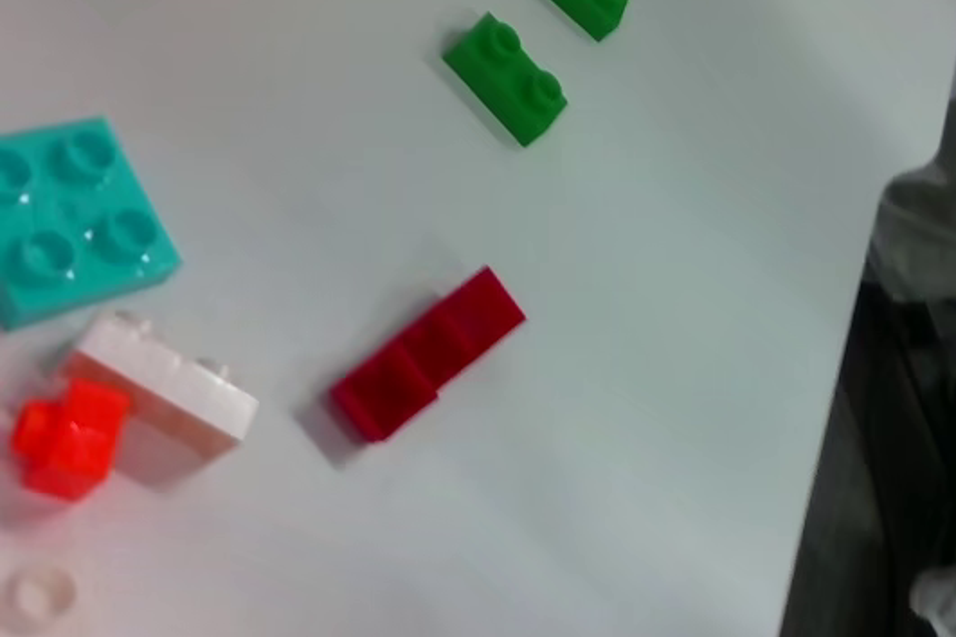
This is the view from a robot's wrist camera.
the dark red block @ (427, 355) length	4.8 cm
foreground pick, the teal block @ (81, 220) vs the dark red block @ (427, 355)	The teal block
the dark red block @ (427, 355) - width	1.5 cm
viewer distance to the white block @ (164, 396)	19.0 cm
